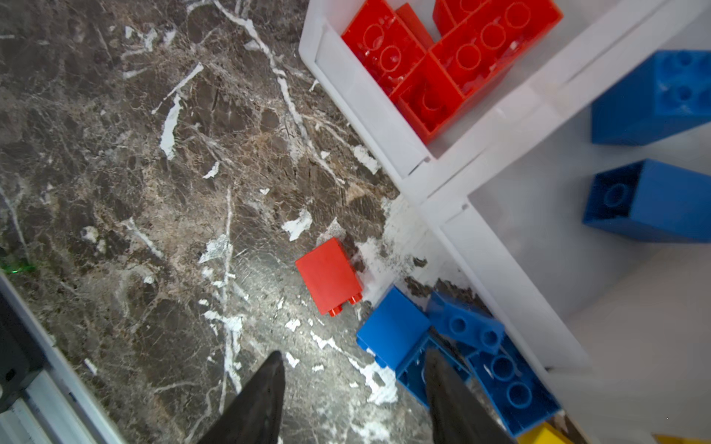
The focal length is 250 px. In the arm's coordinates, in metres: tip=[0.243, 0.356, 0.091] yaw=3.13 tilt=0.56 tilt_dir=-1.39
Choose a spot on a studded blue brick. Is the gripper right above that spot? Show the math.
Studded blue brick: pixel (396, 326)
Where the gripper would land: (365, 308)
Gap right in the picture ≈ 0.020 m
Gap up in the picture ≈ -0.006 m
Picture right, in the arm's axes = (cos(yaw), sin(yaw)) = (cos(3.13), sin(3.13)) = (-1.000, 0.012)
Picture up, in the arm's axes = (-sin(yaw), cos(yaw)) = (-0.012, -1.000)
Move = gap right · picture right + gap up · picture up = 0.020 · (-1.000, 0.012) + (-0.006) · (-0.012, -1.000) = (-0.020, 0.006) m
Goal = tip + move = (0.243, 0.356) + (-0.020, 0.006) = (0.223, 0.362) m
Distance to move = √((-0.020)² + 0.006²) = 0.021 m
Lined up (within 0.02 m)? 0.021 ≥ 0.02, so no
